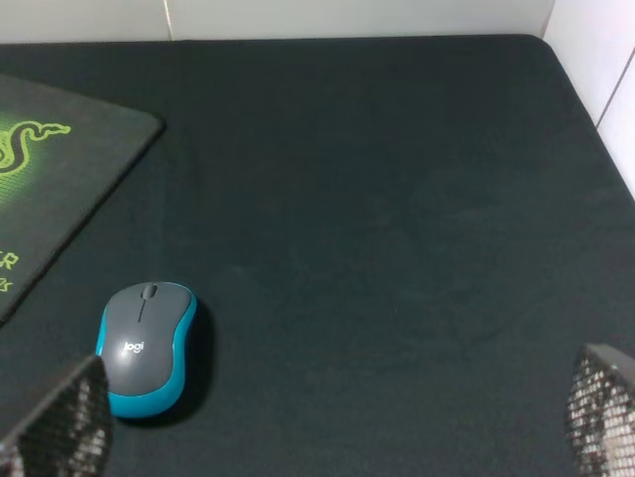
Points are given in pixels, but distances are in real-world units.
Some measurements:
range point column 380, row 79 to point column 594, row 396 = 53 cm
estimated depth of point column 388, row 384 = 39 cm
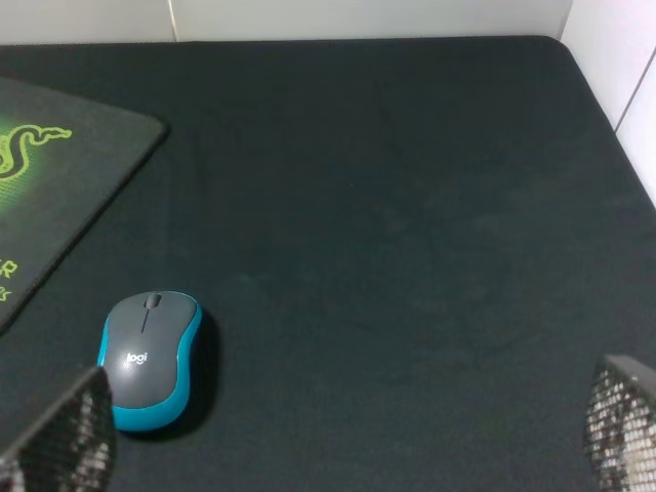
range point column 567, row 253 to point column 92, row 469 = 42 cm
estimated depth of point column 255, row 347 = 41 cm
